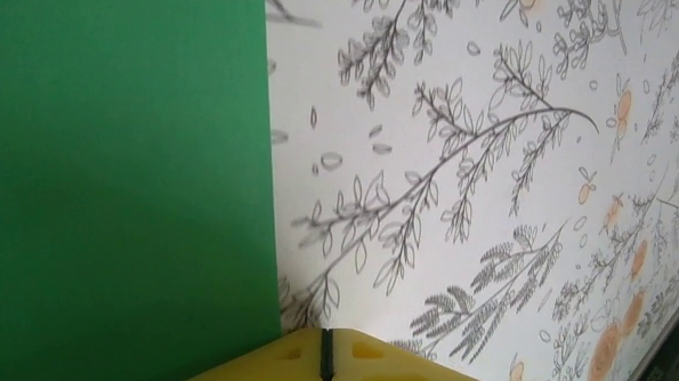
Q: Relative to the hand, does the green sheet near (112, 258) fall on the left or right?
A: I'm going with left.
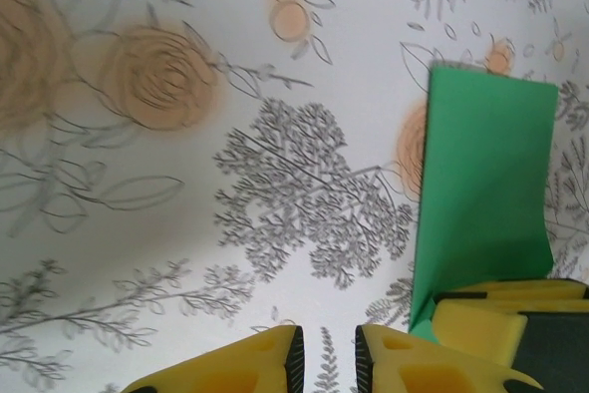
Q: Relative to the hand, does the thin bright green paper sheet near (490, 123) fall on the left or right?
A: I'm going with right.
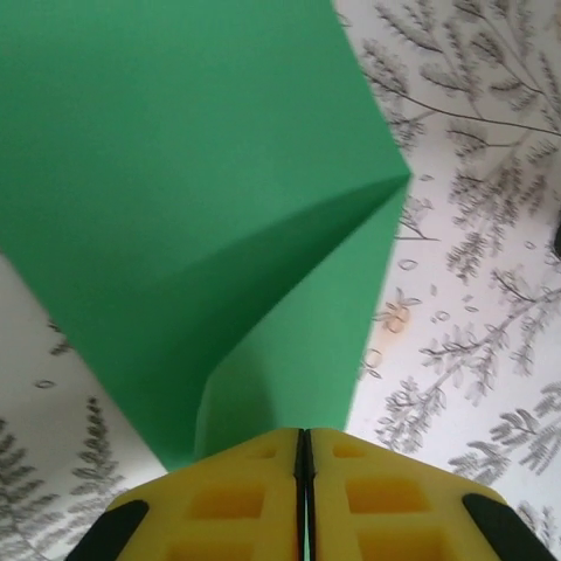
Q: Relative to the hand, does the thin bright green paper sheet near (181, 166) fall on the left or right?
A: I'm going with left.
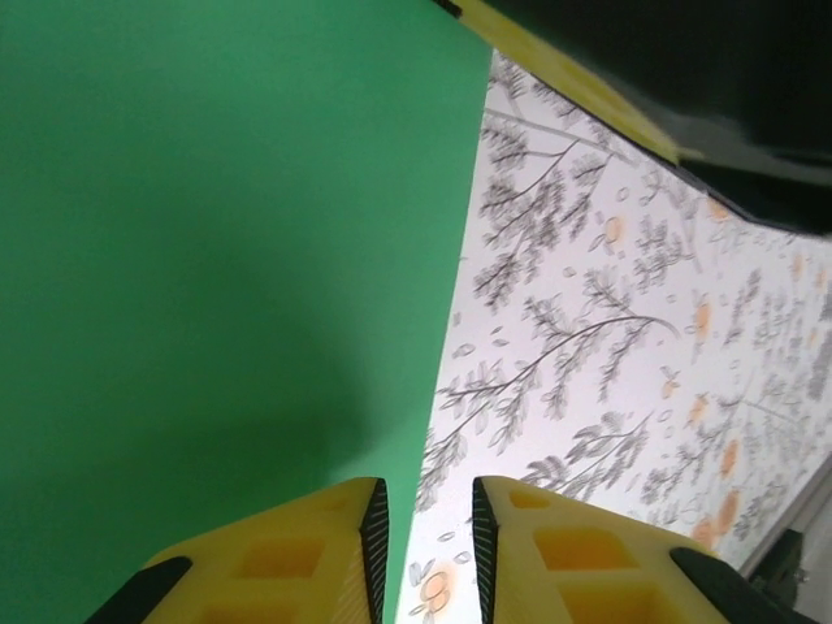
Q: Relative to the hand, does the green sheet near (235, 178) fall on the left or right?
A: I'm going with left.
